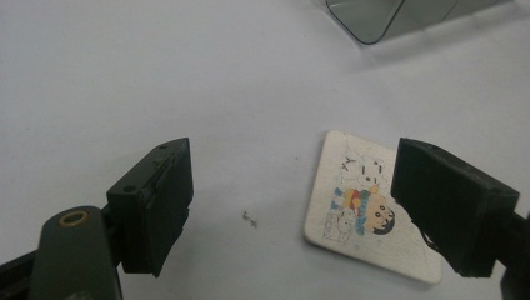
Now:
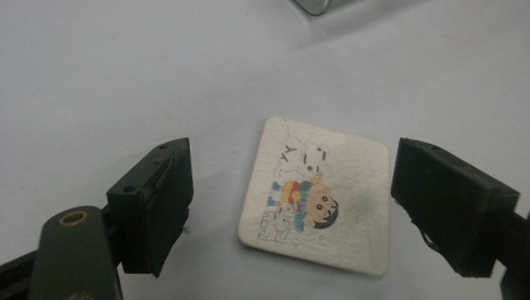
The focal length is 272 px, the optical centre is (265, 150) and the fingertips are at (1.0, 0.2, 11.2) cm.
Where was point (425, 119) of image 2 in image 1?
[469, 146]
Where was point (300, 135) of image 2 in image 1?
[358, 149]
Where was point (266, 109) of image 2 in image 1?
[325, 123]
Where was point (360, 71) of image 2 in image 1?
[407, 98]
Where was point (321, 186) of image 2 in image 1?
[379, 196]
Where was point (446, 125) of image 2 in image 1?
[489, 153]
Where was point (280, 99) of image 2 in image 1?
[337, 115]
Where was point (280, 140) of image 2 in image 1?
[341, 151]
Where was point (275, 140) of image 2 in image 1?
[336, 151]
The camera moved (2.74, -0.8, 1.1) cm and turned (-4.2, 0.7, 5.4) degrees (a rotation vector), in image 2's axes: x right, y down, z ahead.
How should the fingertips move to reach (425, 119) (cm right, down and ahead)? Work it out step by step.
Match in image 1: (469, 146)
Lens distortion: small
Corrected for the turn = (469, 146) rotated by (4.2, -0.7, -5.4) degrees = (463, 107)
Shift in x = 463 − 425 = 38 px
Pixels from centre = 463 − 265 = 198 px
Depth = (focal length × move right − pixels from centre × move ahead) ÷ shift = (272 × 2.74 − 198 × 1.1) ÷ 38 = (745.28 − 217.8) ÷ 38 = 527.48 ÷ 38 = 13.9 cm
Right of the camera = (x − centre x) × depth ÷ focal length = (425 − 265) × 13.9 ÷ 272 = 8.2 cm
Down from the camera = (y − centre y) × depth ÷ focal length = (119 − 150) × 13.9 ÷ 272 = -1.6 cm
From the fingertips = (right, down, depth) − fingertips = (8.2, -1.6, 13.9) − (1.0, 0.2, 11.2) = (7.2, -1.8, 2.7) cm
Between the fingers? no
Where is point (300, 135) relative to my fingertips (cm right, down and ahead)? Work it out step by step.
Match in image 1: (358, 149)
Lens distortion: small
Corrected for the turn = (358, 149) rotated by (4.2, -0.7, -5.4) degrees = (353, 120)
Shift in x = 353 − 300 = 53 px
Pixels from centre = 353 − 265 = 88 px
Depth = (focal length × move right − pixels from centre × move ahead) ÷ shift = (272 × 2.74 − 88 × 1.1) ÷ 53 = (745.28 − 96.8) ÷ 53 = 648.48 ÷ 53 = 12.2 cm
Right of the camera = (x − centre x) × depth ÷ focal length = (300 − 265) × 12.2 ÷ 272 = 1.6 cm
Down from the camera = (y − centre y) × depth ÷ focal length = (135 − 150) × 12.2 ÷ 272 = -0.7 cm
From the fingertips = (right, down, depth) − fingertips = (1.6, -0.7, 12.2) − (1.0, 0.2, 11.2) = (0.6, -0.9, 1.0) cm
Between the fingers? maybe
